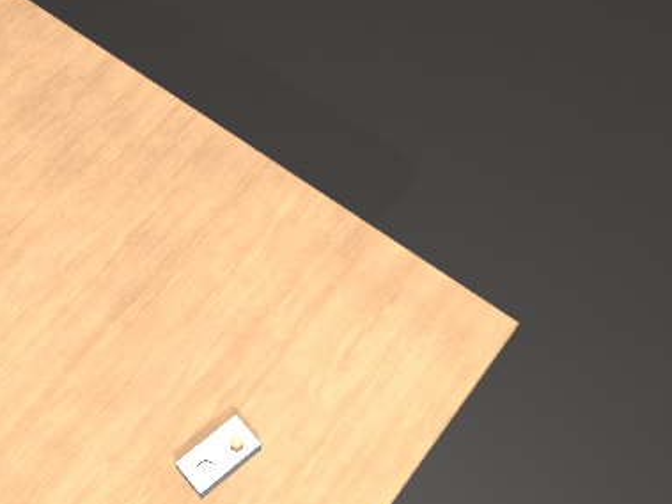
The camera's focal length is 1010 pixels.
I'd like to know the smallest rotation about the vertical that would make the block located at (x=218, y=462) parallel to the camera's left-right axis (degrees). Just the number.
42

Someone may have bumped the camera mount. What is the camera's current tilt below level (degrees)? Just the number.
63

